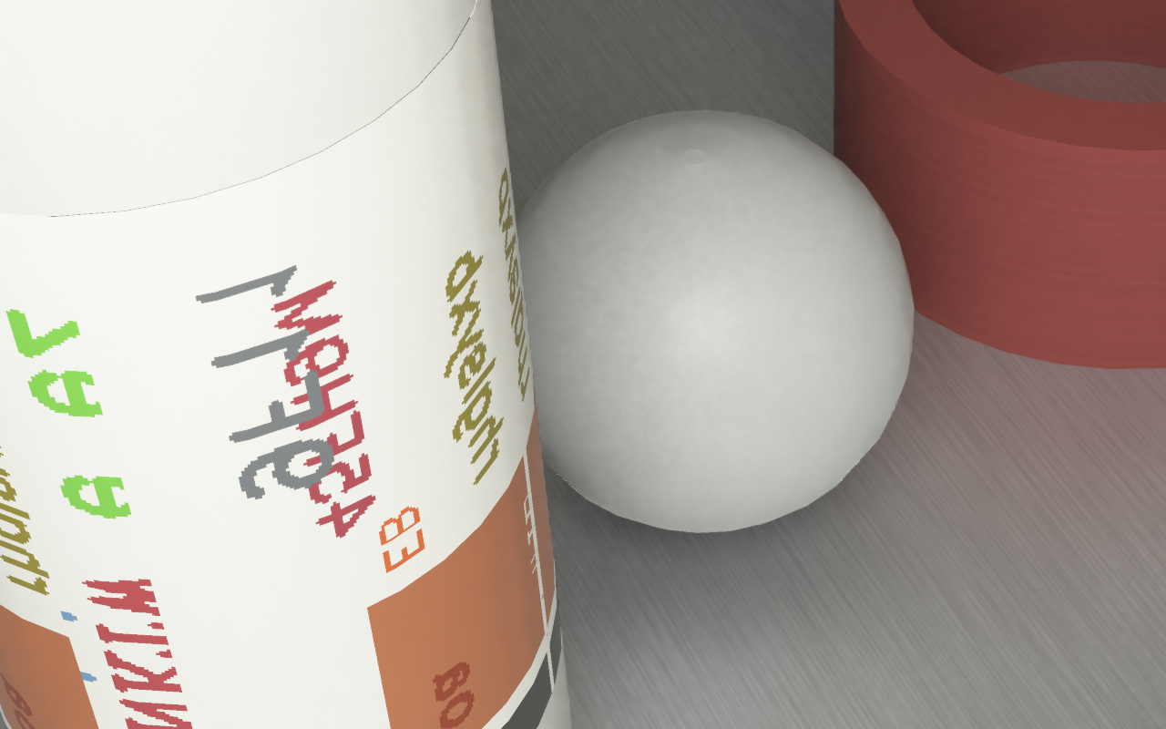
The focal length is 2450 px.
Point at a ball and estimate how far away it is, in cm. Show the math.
Pixel: (710, 320)
Edges: (697, 111), (744, 527)
Size in pixels = √((744 - 697)² + (527 - 111)²) = 419 px
Actual size ≈ 6.4 cm
Depth = focal length · actual size / size in pixels = 2450 · 6.4 / 419 = 37.4 cm
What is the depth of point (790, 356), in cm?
35.7
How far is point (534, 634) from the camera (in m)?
0.313
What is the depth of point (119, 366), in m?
0.246
